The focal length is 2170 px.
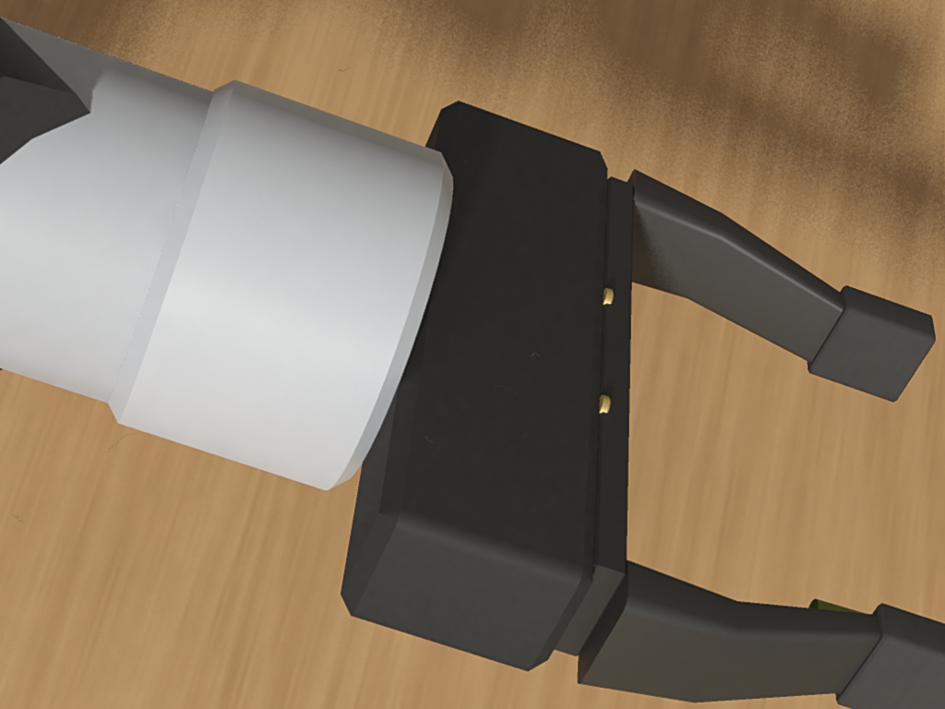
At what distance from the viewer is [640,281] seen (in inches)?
18.74

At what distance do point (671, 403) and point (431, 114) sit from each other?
0.425 ft

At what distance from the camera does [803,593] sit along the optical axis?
1.953 ft

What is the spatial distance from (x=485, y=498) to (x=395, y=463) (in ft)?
0.054

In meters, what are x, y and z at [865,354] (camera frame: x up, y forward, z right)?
(0.000, 0.470, 0.085)

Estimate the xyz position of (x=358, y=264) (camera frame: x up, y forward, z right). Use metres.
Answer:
(0.016, 0.383, -0.020)

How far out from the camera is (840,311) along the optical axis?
46.5cm

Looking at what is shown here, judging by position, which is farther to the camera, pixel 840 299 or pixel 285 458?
pixel 840 299

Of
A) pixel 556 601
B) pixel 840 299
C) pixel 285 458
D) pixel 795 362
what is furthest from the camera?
pixel 795 362

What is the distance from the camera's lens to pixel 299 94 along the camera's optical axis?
695mm

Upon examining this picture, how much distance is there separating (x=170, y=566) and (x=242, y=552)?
2.0 cm

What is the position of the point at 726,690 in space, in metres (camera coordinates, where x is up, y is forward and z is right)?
(-0.059, 0.383, 0.045)

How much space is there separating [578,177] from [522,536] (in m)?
0.114

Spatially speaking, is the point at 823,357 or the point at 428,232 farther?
the point at 823,357

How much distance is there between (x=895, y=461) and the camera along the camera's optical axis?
61.7 cm

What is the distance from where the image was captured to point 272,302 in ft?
1.247

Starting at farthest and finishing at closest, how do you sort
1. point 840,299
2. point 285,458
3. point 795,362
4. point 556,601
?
point 795,362 > point 840,299 > point 285,458 > point 556,601

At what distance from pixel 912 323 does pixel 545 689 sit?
0.168m

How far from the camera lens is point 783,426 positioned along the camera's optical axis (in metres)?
0.624

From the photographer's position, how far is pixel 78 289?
1.248 ft

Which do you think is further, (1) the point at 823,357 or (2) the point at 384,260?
(1) the point at 823,357

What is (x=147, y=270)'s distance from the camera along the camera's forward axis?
380 mm
